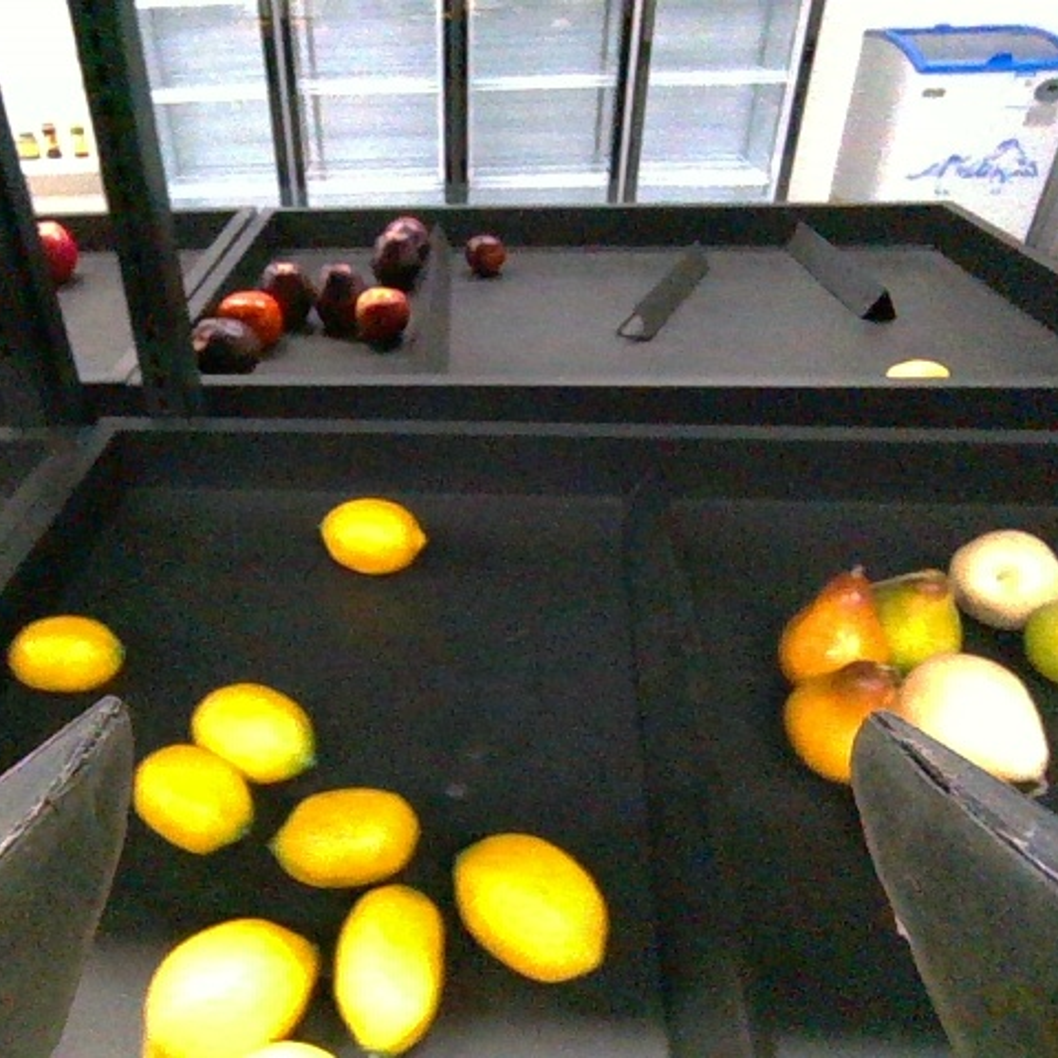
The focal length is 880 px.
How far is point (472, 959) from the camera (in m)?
0.49
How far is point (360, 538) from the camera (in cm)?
76.8
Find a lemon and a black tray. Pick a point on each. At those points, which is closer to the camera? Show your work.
Lemon: pixel (530, 902), depth ≈ 46.2 cm
Black tray: pixel (563, 677), depth ≈ 68.0 cm
Compare the depths: 46.2 < 68.0
Answer: lemon
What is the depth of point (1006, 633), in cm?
67.9
